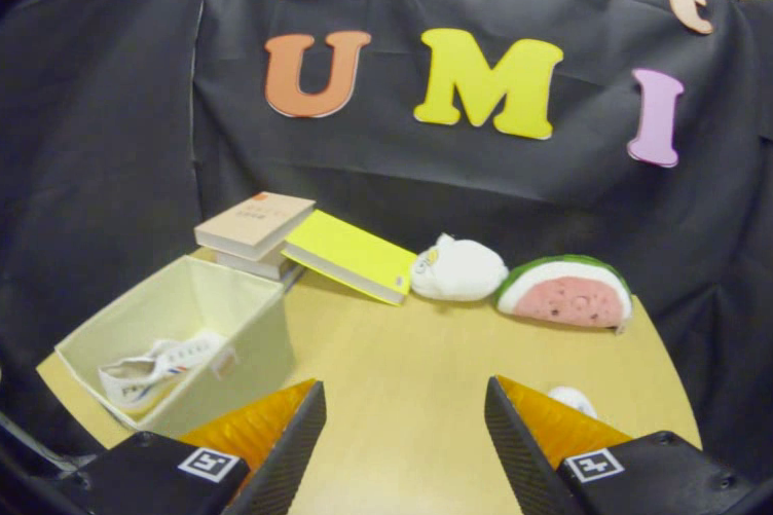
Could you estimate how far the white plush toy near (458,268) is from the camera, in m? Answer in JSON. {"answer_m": 0.642}
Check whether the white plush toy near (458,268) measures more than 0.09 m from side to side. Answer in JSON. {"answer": true}
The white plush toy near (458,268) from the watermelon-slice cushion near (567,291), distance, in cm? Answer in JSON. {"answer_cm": 22.6}
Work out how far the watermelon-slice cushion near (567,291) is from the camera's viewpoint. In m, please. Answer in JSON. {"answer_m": 0.595}
